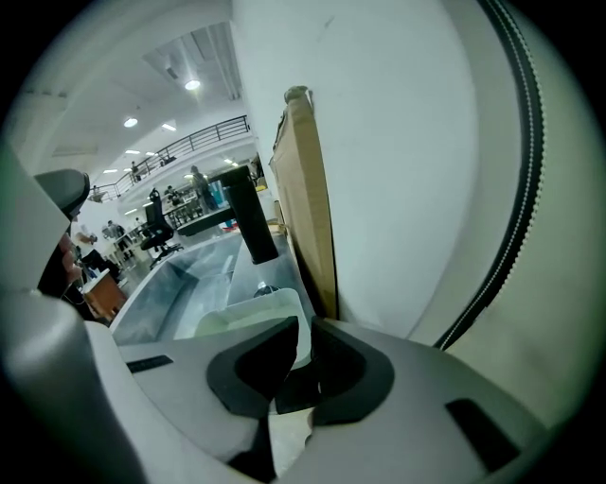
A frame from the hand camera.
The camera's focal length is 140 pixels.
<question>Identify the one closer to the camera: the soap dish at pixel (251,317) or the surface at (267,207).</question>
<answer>The soap dish at pixel (251,317), by the look of it.</answer>
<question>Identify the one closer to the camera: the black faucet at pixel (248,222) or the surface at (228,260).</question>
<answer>The black faucet at pixel (248,222), by the look of it.</answer>
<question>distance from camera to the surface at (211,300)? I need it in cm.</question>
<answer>Estimated at 38.7 cm.</answer>
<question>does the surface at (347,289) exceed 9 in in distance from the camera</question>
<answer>no</answer>
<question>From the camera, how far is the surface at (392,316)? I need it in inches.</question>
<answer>It's 2.7 in away.</answer>
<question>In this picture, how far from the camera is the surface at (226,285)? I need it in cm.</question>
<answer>About 43.3 cm.</answer>
